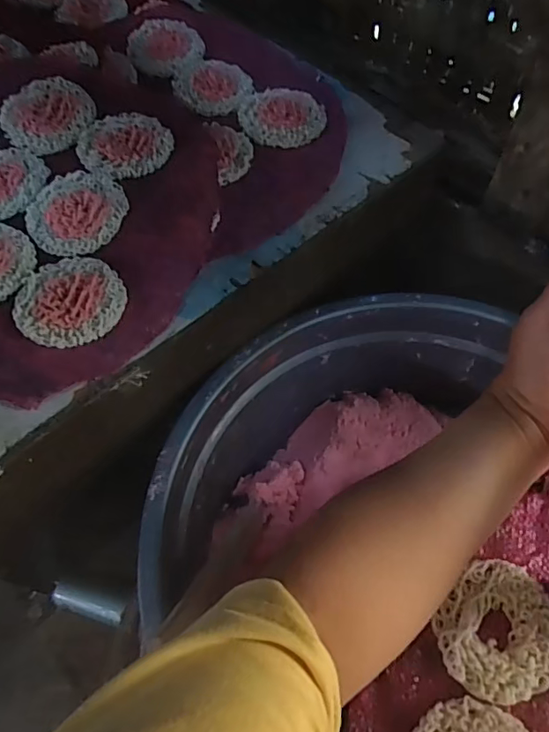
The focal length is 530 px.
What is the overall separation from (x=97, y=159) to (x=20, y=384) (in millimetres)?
214

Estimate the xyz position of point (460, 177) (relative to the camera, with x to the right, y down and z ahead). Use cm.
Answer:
(21.0, -21.3, 60.0)

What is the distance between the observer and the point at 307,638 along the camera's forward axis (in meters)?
0.228

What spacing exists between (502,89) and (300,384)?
43.4 centimetres

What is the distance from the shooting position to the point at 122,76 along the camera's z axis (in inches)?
20.28

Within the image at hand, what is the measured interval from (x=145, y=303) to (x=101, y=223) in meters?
0.086

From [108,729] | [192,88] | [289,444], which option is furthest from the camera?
[289,444]

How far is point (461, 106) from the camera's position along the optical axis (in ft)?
2.203

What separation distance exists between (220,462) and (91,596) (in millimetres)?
214

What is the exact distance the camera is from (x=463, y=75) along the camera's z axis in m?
0.651

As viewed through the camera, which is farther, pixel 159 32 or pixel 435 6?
pixel 435 6

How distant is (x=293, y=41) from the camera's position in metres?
0.771

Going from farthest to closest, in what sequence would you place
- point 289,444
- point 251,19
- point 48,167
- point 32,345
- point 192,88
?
1. point 251,19
2. point 289,444
3. point 192,88
4. point 48,167
5. point 32,345

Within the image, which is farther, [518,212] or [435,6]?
[435,6]

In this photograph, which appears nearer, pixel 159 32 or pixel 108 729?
pixel 108 729

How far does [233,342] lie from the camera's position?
0.430 meters

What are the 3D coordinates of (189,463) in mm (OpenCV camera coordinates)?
(-68, 77, 421)

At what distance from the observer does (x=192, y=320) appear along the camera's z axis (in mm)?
388

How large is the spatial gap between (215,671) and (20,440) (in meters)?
0.204

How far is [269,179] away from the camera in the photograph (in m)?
0.465

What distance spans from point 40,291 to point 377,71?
54.7 cm

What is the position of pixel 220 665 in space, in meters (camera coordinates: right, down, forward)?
(-0.022, 0.120, 0.213)

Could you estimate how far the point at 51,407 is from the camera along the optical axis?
0.351 metres
